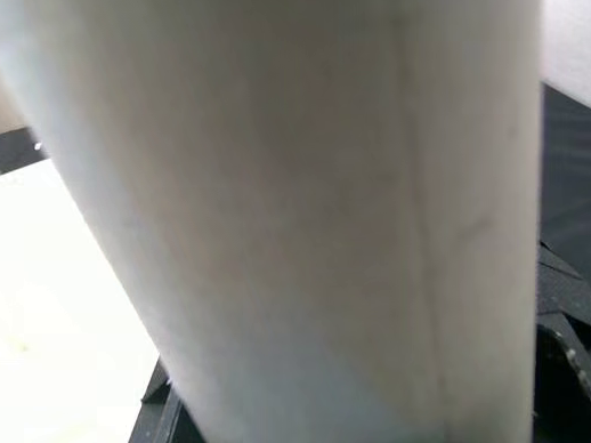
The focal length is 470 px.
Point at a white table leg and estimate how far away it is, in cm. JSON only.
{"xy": [283, 170], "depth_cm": 4.6}
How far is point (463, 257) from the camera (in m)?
0.053
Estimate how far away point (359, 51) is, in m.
0.042
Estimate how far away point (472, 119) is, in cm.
4.8
